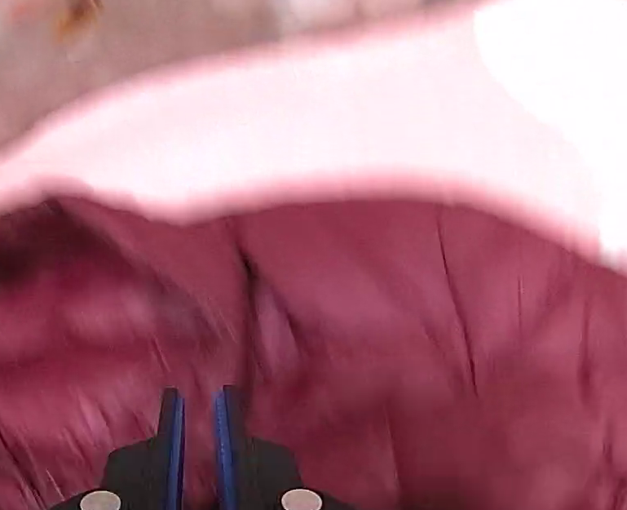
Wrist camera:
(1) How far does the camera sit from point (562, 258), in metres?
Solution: 0.167 metres
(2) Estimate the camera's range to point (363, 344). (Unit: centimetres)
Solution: 16.8 centimetres
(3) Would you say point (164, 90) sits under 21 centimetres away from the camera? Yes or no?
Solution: no
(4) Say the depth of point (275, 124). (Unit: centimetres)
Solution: 27.9 centimetres
